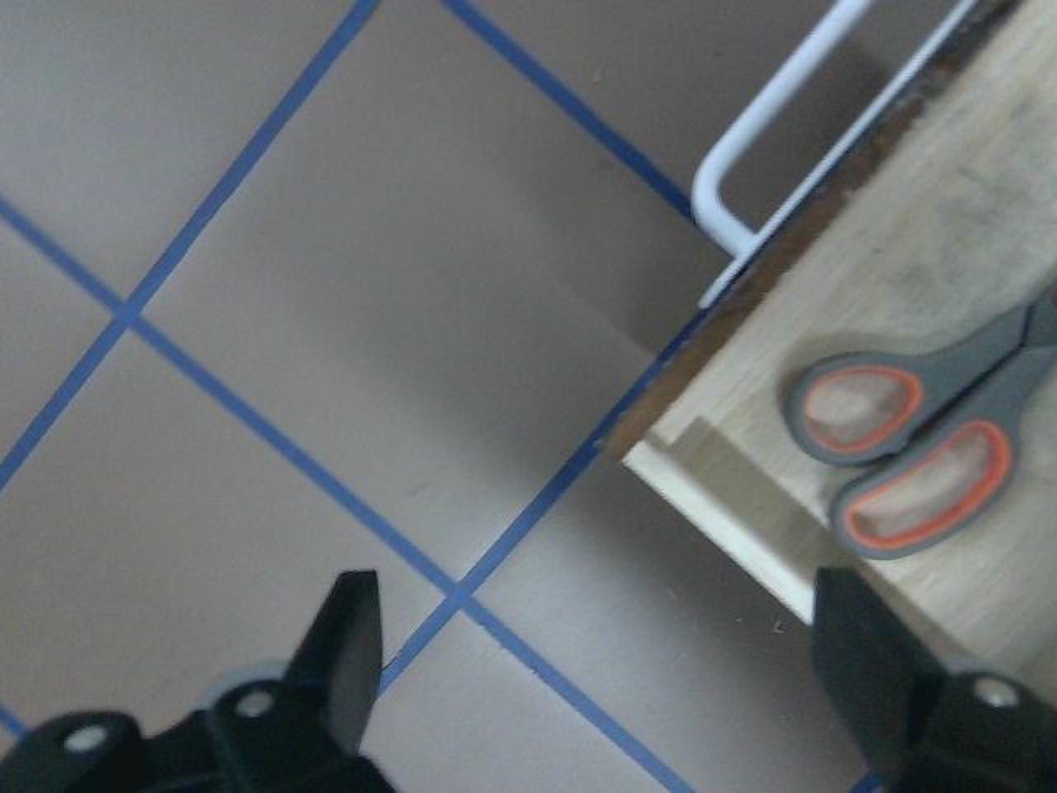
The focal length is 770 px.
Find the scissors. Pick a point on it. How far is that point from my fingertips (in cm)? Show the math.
Where the fingertips would meet: at (597, 582), depth: about 15.9 cm
Scissors: at (937, 412), depth: about 32.6 cm
Forward = object depth - fingertip depth = 32.6 - 15.9 = 16.7 cm
Right of the fingertips: about 15.6 cm
Down from the fingertips: about -3.1 cm
Straight-line distance = sqrt(forward^2 + right^2 + down^2) = sqrt(16.7^2 + 15.6^2 + (-3.1)^2) = 23.1 cm
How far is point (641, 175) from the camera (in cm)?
36.8
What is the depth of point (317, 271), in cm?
38.0
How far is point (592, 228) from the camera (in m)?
0.372
